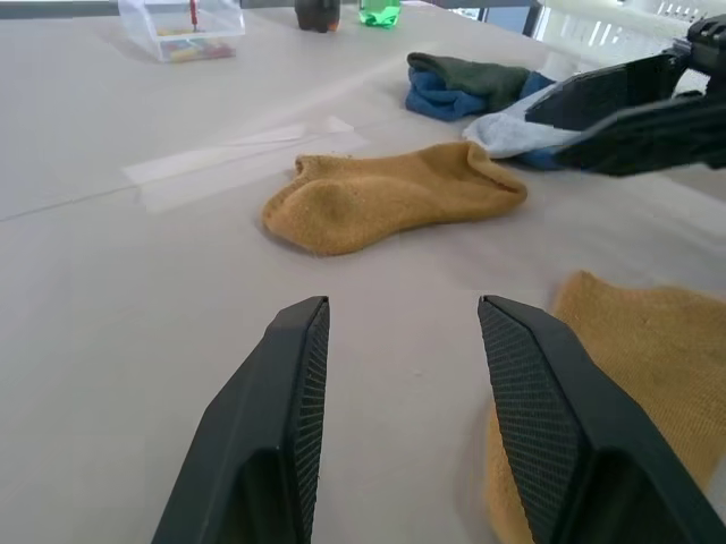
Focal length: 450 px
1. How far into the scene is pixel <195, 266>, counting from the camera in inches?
Looks like 8.4 inches.
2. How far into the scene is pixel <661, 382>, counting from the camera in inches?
Looks like 7.1 inches.
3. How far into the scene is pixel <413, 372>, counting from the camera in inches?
Looks like 7.1 inches.
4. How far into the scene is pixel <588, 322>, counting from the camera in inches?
Looks like 8.0 inches.
